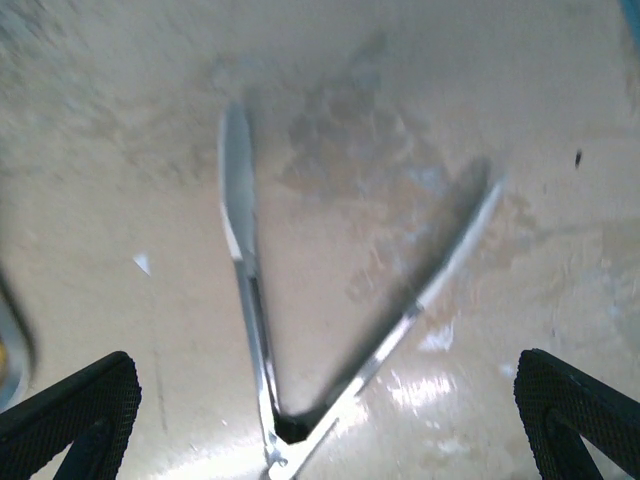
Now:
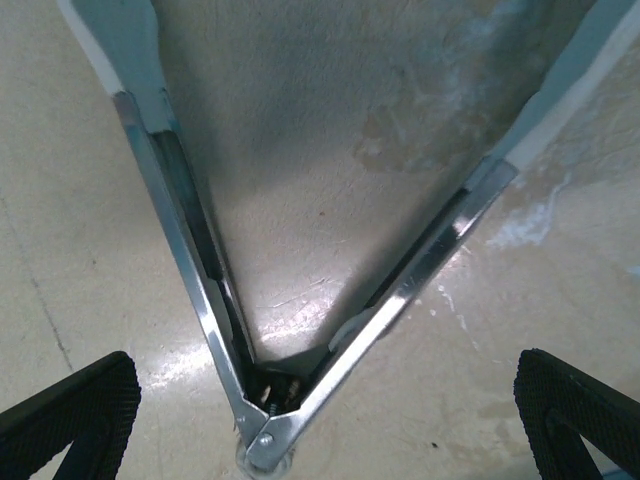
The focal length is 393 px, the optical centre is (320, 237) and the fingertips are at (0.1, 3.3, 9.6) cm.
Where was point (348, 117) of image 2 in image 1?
[343, 274]
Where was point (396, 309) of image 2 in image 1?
[364, 378]
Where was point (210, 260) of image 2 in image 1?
[264, 343]
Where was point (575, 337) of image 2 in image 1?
[475, 410]
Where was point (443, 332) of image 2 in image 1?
[395, 402]
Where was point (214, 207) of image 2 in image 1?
[269, 317]
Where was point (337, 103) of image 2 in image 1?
[338, 266]
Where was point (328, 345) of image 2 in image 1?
[324, 403]
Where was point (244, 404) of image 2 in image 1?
[273, 436]
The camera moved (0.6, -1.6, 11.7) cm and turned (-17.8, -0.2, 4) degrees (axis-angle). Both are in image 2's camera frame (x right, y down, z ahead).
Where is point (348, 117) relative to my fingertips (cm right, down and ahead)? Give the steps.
In image 1: (343, 274)
Lens distortion: small
Corrected for the turn = (343, 274) rotated by (17.8, 0.2, -4) degrees = (343, 149)
Shift in y = 149 - 117 = 32 px
Pixels from centre = 149 - 237 = -88 px
Depth = (focal length * move down - pixels from centre * move ahead) / shift = (393 * (-1.6) - (-88) * 11.7) / 32 = (-628.8 - (-1029.6)) / 32 = 400.8 / 32 = 12.5 cm
Right of the camera = (x - centre x) * depth / focal length = (348 - 320) * 12.5 / 393 = 0.9 cm
Down from the camera = (y - centre y) * depth / focal length = (117 - 237) * 12.5 / 393 = -3.8 cm
Offset = (right, down, depth) - fingertips = (0.9, -3.8, 12.5) - (0.1, 3.3, 9.6) = (0.8, -7.1, 2.9) cm
Would closing now pinch that exact spot? no
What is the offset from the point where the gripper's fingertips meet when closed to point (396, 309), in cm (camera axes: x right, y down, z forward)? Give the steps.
In image 1: (364, 378)
Lens distortion: small
Corrected for the turn = (364, 378) rotated by (17.8, 0.2, -4) degrees = (368, 247)
Shift in y = 247 - 309 = -62 px
Pixels from centre = 247 - 237 = 10 px
Depth = (focal length * move down - pixels from centre * move ahead) / shift = (393 * (-1.6) - 10 * 11.7) / (-62) = (-628.8 - 117) / (-62) = -745.8 / (-62) = 12.0 cm
Right of the camera = (x - centre x) * depth / focal length = (396 - 320) * 12.0 / 393 = 2.3 cm
Down from the camera = (y - centre y) * depth / focal length = (309 - 237) * 12.0 / 393 = 2.2 cm
Offset = (right, down, depth) - fingertips = (2.3, 2.2, 12.0) - (0.1, 3.3, 9.6) = (2.2, -1.1, 2.4) cm
Would closing now pinch that exact spot? no
